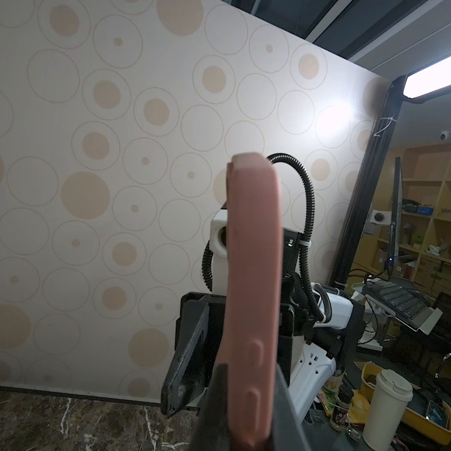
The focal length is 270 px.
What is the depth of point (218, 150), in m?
0.68
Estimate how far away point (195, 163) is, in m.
0.68
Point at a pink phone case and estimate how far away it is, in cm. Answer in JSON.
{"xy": [254, 218], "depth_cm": 5.7}
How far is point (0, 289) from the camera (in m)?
0.63
